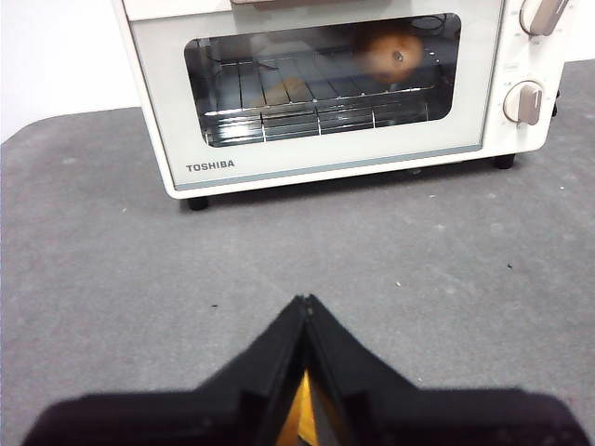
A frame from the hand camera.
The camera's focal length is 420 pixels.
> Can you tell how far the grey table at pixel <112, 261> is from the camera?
0.364 metres
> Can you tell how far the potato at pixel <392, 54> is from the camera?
0.348 metres
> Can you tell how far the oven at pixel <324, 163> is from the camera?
0.395 metres
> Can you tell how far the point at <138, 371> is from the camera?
0.266 metres
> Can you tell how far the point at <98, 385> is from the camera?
0.260 metres
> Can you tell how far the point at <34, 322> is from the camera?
0.309 metres
